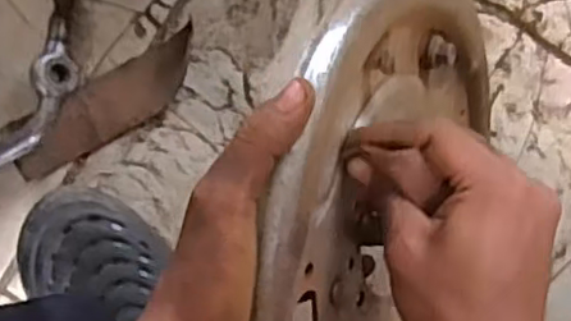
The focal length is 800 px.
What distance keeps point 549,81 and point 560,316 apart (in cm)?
18.5

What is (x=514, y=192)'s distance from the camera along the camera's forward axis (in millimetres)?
357

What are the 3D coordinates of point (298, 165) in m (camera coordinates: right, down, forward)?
(0.006, 0.002, 0.352)

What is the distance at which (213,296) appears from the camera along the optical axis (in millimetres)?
331

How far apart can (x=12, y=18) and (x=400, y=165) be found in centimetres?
39.4

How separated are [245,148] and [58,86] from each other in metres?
0.328

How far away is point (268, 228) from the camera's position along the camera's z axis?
34.9cm

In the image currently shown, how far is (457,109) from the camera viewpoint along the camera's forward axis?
0.552 meters

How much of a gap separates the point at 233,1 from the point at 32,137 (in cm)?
18.2

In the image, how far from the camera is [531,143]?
0.608 m

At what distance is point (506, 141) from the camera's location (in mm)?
610

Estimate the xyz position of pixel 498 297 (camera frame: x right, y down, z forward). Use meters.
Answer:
(0.094, 0.061, 0.348)

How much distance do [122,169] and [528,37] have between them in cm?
33.1

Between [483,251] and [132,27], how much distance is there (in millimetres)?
384

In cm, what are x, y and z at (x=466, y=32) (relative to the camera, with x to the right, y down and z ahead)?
(11.7, -8.3, 51.8)

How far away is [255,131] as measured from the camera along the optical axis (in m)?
0.337

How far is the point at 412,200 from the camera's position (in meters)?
0.386

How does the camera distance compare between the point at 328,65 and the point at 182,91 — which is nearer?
the point at 328,65

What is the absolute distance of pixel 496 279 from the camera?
34.8 cm

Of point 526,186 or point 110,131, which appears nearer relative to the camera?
point 526,186
